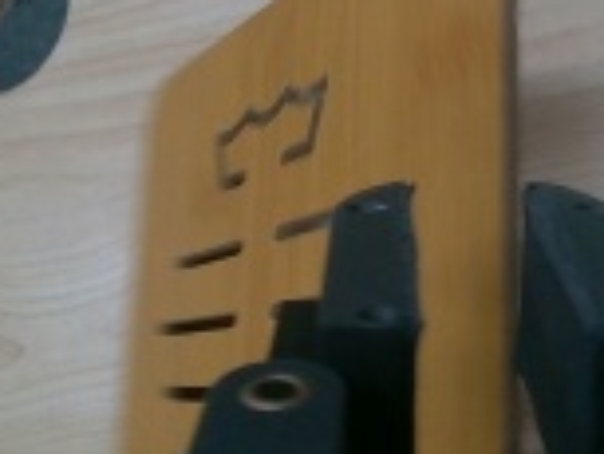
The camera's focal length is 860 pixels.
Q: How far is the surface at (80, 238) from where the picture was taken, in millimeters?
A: About 250 mm from the camera.
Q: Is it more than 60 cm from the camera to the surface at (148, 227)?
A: No.
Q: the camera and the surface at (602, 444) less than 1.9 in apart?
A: No.
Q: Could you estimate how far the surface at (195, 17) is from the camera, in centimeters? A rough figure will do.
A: The surface at (195, 17) sits about 25 cm away.
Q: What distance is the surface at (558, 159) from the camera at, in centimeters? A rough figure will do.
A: Close to 19 cm.
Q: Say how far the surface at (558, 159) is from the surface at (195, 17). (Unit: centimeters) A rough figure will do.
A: They're about 11 cm apart.
